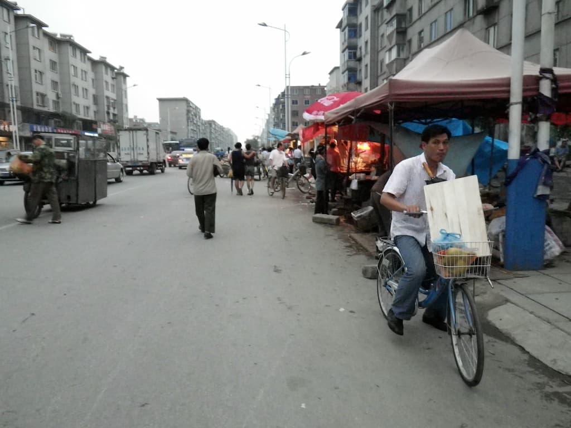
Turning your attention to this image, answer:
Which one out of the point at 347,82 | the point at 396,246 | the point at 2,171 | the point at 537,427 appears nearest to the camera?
the point at 537,427

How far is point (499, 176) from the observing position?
409 inches

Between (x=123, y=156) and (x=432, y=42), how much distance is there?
23244mm

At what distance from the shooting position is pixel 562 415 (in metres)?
2.82

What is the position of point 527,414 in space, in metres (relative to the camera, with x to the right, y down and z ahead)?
(1.45, 1.21, 2.83)

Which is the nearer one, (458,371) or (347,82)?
(458,371)

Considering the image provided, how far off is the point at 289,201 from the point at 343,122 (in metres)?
4.62

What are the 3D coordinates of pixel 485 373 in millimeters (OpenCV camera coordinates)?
(1431, 1144, 3367)

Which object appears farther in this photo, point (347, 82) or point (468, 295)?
point (347, 82)

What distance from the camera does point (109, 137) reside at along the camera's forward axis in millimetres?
62938

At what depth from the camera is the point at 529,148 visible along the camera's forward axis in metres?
6.88

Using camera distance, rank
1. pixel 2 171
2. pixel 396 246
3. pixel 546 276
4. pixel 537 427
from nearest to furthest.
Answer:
pixel 537 427 → pixel 396 246 → pixel 546 276 → pixel 2 171

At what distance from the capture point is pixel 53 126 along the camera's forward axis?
59.1 meters

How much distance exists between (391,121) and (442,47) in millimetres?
1937

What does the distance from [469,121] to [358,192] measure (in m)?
2.95

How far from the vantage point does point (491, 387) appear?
3.16 meters

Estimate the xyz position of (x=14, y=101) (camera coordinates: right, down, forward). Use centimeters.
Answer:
(-2215, -924, 3847)

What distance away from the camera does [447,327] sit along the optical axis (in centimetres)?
394

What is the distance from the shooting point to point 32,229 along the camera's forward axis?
9.45 m

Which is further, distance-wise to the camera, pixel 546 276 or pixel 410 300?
pixel 546 276

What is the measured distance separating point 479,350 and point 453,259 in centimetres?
60

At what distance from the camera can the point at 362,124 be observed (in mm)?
10758

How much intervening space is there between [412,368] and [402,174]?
1.47 meters
